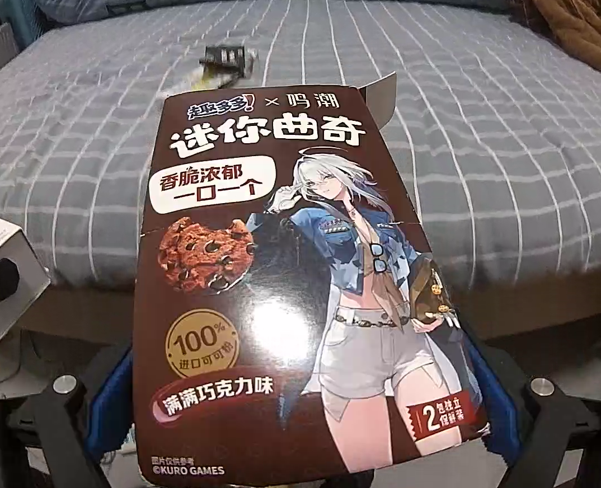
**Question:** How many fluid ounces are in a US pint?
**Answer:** There are 16 US fluid ounces in a US pint.

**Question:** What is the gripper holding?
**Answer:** The gripper is holding a brown box with a picture on its front.

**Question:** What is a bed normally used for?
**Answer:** Sleeping or resting

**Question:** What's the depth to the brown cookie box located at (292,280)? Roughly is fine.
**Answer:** 91 mm.

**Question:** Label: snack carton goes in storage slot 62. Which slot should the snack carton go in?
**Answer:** The snack carton should go in storage slot 62.

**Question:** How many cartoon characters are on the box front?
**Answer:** One character

